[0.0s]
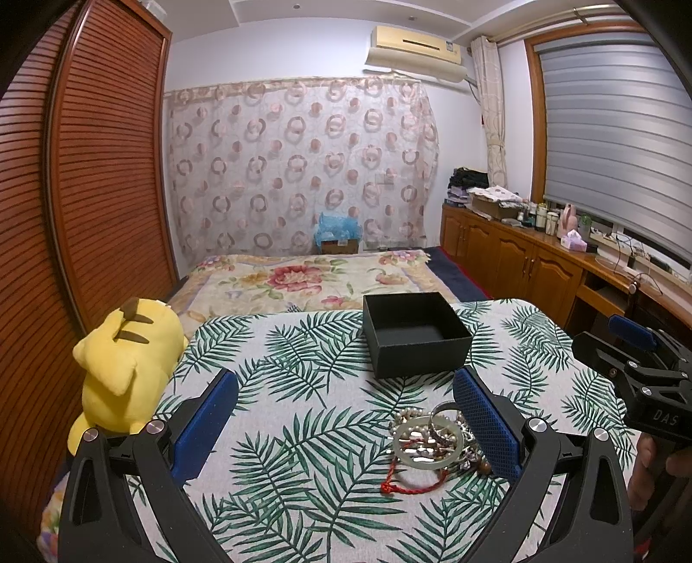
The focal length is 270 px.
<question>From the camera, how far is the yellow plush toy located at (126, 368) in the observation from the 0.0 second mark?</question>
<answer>~39.4 cm</answer>
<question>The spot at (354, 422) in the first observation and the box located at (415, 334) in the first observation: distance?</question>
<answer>~19.2 cm</answer>
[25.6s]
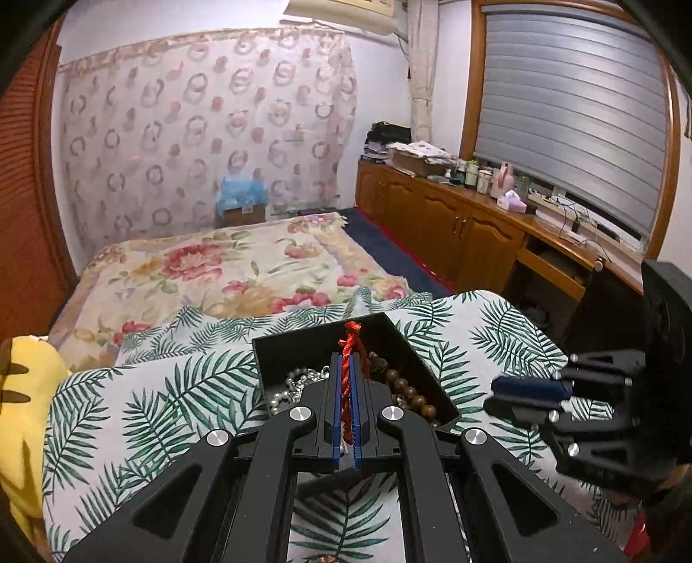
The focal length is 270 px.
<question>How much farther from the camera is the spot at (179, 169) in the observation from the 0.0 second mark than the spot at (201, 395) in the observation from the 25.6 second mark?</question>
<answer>150.0 cm</answer>
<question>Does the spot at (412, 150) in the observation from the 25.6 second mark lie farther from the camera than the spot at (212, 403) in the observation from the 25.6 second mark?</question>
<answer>Yep</answer>
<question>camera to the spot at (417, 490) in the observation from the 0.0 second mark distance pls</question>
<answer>~19.3 cm</answer>
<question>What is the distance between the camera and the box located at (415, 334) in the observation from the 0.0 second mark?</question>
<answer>~41.3 cm</answer>
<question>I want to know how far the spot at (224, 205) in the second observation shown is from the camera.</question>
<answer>~167.8 cm</answer>
